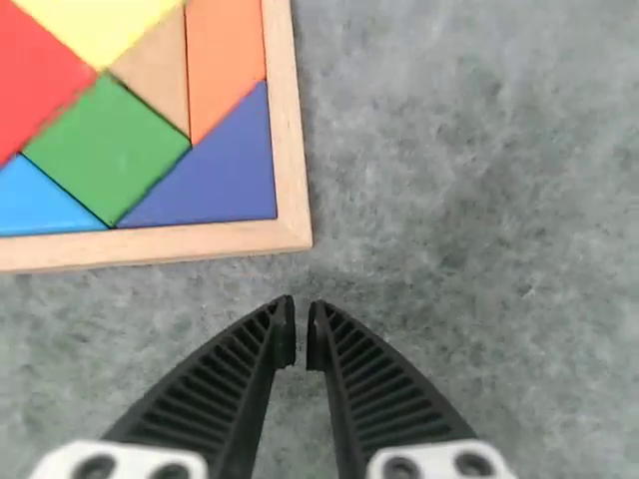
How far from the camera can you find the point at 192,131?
14.4 cm

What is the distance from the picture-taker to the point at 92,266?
13.5 cm

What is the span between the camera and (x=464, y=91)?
16.9 centimetres

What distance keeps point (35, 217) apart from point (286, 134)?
7.9 cm

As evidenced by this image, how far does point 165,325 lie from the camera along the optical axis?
0.141m

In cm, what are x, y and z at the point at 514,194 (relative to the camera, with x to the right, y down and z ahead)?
(6.7, -1.7, 16.4)

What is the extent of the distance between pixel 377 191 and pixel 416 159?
1.9 centimetres

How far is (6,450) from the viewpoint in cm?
12.9

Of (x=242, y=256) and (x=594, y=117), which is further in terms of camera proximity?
(x=594, y=117)

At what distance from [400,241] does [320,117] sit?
0.053 meters

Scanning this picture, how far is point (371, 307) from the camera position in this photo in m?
0.150

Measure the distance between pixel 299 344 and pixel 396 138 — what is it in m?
0.080

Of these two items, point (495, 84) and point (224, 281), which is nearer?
point (224, 281)

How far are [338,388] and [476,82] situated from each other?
12.9 cm

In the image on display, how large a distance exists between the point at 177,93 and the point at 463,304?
11.8 cm

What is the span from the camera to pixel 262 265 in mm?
148

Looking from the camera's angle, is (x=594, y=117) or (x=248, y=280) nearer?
(x=248, y=280)

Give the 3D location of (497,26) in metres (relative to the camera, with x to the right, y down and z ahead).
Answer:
(0.065, -0.083, 0.176)

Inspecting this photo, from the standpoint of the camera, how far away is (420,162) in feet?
0.530

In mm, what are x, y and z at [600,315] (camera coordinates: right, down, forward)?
(95, 27, 159)

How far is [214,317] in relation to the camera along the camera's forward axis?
14.3 centimetres
